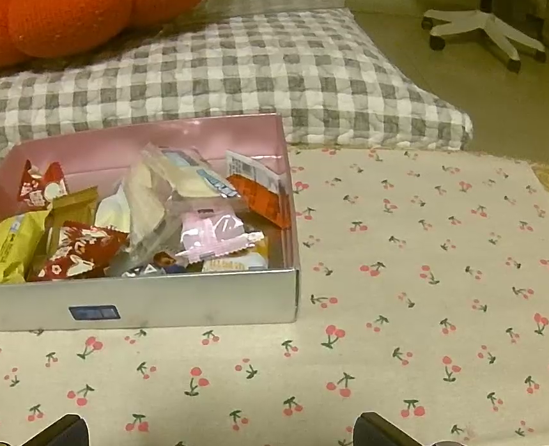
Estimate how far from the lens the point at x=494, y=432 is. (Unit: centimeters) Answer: Approximately 22.8 cm.
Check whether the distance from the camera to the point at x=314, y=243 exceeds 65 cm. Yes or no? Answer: No.
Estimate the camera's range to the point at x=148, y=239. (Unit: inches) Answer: 12.4 in.
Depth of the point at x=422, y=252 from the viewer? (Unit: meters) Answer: The depth is 0.343 m.
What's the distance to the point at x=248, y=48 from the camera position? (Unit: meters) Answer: Close to 0.478 m.
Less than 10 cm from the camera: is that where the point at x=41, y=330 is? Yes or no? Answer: No.
